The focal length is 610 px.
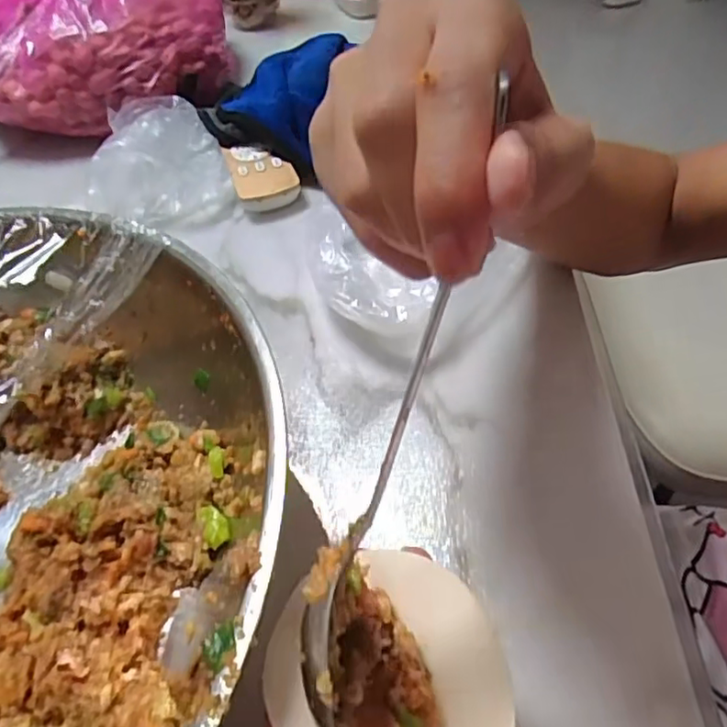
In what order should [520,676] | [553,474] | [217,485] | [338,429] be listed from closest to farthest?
[520,676] → [217,485] → [553,474] → [338,429]

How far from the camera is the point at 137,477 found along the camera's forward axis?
0.951 ft

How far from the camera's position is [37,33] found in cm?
46.5

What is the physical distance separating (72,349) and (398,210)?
0.25 meters

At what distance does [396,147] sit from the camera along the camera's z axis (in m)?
0.14

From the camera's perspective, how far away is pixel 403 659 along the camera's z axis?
19.6cm

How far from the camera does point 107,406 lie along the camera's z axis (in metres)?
0.33

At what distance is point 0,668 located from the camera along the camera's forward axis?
9.83 inches

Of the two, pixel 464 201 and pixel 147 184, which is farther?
pixel 147 184

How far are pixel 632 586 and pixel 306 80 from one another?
16.42 inches

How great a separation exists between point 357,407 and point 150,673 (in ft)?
0.49

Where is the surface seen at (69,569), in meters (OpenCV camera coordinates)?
(-0.118, 0.081, 0.261)

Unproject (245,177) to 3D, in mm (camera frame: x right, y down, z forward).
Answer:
(-88, -140, 444)

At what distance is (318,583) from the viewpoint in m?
0.17

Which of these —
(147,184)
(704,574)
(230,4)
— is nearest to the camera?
(147,184)

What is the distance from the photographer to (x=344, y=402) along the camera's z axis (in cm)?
34.2

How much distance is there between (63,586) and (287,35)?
0.63 meters

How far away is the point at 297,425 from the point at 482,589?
0.432ft

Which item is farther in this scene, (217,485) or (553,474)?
(553,474)

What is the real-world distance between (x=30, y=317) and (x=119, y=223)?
86mm

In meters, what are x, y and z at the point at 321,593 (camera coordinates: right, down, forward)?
(-0.011, 0.059, 0.170)

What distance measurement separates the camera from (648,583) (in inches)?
10.65

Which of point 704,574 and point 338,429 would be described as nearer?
point 338,429
